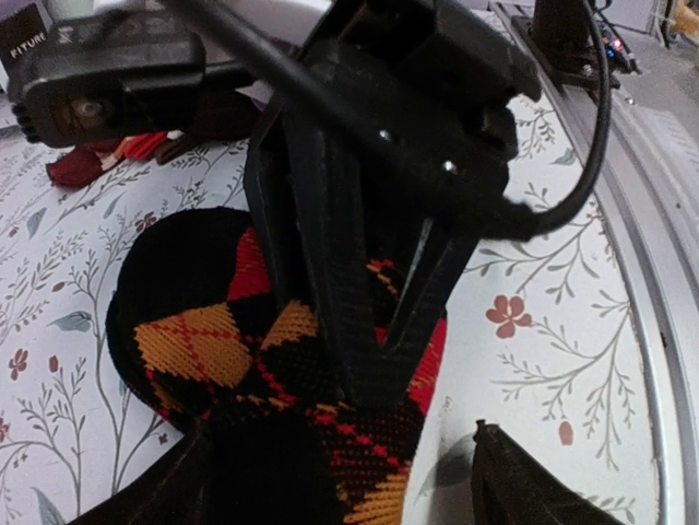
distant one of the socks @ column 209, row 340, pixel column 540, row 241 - pixel column 540, row 241
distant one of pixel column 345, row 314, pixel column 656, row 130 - pixel column 656, row 130
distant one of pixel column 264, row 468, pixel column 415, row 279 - pixel column 415, row 279
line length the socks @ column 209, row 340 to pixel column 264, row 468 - 0.047 metres
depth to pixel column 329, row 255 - 0.082 metres
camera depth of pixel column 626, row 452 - 0.090 metres
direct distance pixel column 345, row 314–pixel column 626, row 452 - 0.110 metres
